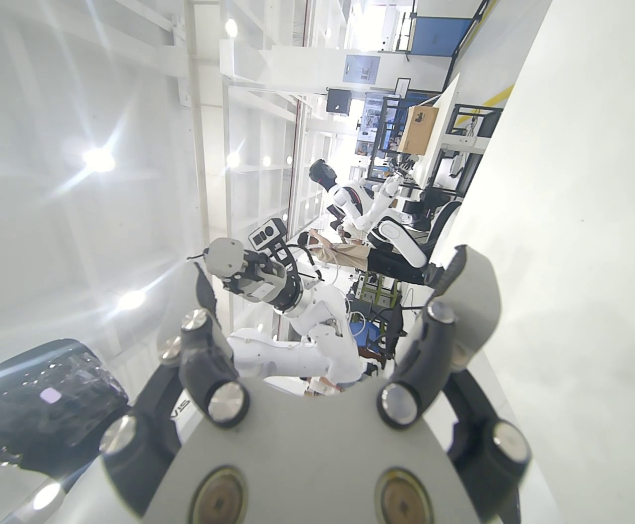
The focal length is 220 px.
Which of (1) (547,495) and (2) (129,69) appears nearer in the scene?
(1) (547,495)

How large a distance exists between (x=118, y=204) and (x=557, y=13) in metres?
3.745

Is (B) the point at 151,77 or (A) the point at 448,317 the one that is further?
(B) the point at 151,77

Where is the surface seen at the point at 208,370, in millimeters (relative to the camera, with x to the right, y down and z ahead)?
(-39, 39, 69)

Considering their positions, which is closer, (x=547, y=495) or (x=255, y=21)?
(x=547, y=495)

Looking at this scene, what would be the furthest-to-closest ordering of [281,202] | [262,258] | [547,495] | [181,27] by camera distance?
[281,202]
[181,27]
[262,258]
[547,495]

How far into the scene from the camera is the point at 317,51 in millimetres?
3737

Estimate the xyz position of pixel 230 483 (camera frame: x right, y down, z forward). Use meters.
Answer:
(-0.024, 0.055, 0.051)

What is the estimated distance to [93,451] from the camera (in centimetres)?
36.5

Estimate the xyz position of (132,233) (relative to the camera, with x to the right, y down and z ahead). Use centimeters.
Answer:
(-260.0, -14.7, 284.8)

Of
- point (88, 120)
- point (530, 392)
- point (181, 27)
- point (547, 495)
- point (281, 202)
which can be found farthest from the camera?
point (281, 202)

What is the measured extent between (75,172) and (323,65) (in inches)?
146.57

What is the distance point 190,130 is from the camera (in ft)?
10.662

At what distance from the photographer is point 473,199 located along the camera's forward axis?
46.1 centimetres

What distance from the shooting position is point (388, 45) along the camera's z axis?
4.263 metres

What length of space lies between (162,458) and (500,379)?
34.3 centimetres

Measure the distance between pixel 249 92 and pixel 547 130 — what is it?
449.2cm

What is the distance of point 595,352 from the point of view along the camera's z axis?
0.174 metres

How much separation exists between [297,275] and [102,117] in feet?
11.494

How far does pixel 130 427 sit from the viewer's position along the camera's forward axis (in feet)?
0.201

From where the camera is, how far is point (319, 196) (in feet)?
18.400

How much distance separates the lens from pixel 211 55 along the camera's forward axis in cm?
303.2

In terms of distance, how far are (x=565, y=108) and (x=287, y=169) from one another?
5.200m
